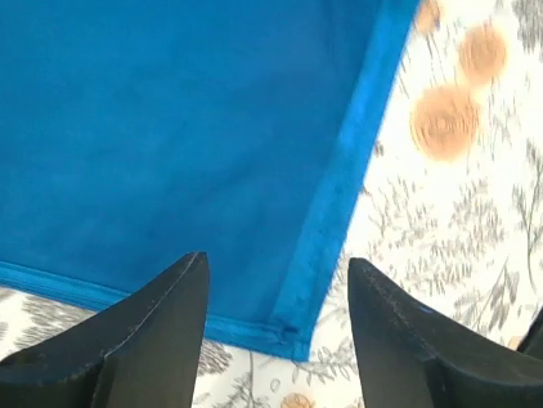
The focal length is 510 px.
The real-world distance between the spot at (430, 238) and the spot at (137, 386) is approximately 22.2 cm.
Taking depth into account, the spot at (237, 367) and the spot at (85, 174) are 12.3 cm apart.
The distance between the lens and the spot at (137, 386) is 8.0 cm.
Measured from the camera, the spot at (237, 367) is 26.3 cm away.
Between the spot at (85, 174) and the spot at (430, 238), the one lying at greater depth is the spot at (430, 238).
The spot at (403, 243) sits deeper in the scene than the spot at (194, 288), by 14.1 cm.
